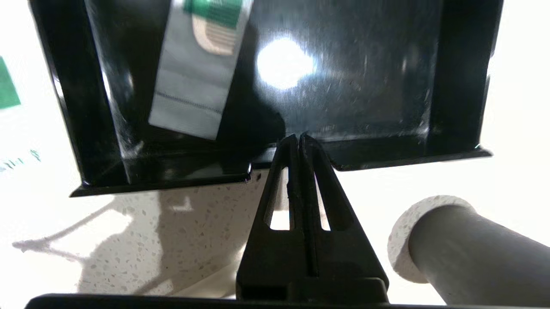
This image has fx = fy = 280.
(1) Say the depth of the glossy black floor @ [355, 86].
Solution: ~16.7 cm
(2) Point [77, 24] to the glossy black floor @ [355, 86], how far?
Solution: ~14.8 cm
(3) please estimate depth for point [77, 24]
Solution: ~13.2 cm
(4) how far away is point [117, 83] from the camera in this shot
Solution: ~15.2 cm
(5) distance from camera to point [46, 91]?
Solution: ~15.4 cm
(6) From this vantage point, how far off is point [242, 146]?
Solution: ~17.2 cm
